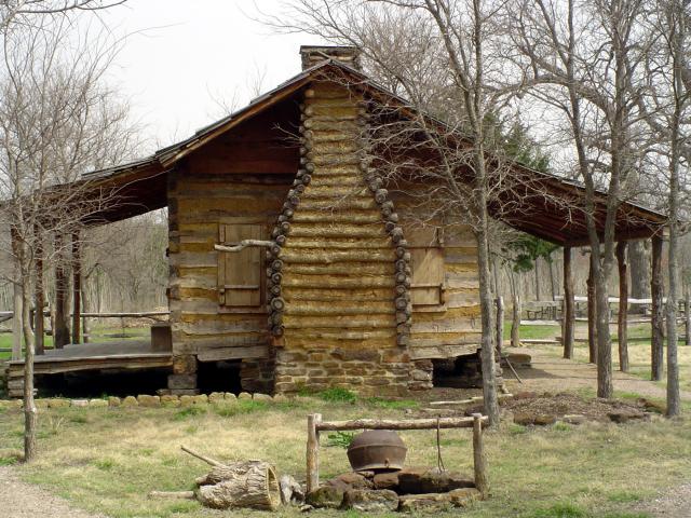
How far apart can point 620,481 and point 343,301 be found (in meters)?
7.39

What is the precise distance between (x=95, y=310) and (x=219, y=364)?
1063 inches

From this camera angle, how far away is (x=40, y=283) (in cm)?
1681

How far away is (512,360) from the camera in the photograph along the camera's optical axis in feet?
68.6

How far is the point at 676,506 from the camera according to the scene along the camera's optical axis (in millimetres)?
8211

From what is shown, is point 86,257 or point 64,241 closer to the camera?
point 64,241

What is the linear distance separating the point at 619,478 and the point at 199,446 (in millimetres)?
5441

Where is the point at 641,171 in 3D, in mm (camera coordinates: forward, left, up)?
(13977, -4893, 1453)

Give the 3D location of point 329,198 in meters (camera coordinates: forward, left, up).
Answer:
(15.78, 0.29, 1.14)

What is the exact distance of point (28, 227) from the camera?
1093 cm

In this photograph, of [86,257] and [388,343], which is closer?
[388,343]

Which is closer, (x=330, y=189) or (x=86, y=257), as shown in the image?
(x=330, y=189)

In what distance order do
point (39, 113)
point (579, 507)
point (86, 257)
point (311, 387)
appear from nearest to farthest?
point (579, 507), point (39, 113), point (311, 387), point (86, 257)

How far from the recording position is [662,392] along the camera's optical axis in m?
16.4

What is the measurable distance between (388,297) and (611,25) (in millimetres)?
6114

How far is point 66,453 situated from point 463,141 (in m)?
8.15

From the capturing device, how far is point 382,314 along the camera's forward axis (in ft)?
51.6

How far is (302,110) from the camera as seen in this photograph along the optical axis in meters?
16.1

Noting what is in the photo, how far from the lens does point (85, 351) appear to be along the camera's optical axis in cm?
1869

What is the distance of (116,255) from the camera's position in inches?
1179

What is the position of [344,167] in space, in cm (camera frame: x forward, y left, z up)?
(1591, 1, 171)

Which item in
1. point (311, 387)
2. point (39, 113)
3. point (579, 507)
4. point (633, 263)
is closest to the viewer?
point (579, 507)

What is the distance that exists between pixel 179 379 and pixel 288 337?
8.28ft
